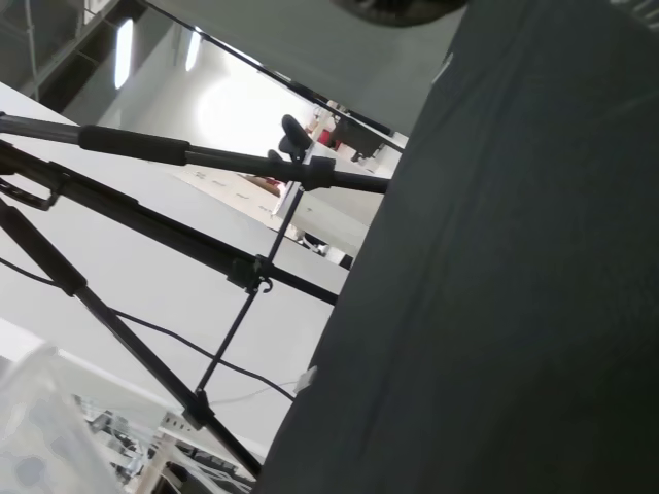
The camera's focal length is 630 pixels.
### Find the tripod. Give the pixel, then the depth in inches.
(206, 248), 32.1 inches

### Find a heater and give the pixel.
Heater not found.

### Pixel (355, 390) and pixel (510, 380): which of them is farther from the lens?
Pixel (355, 390).

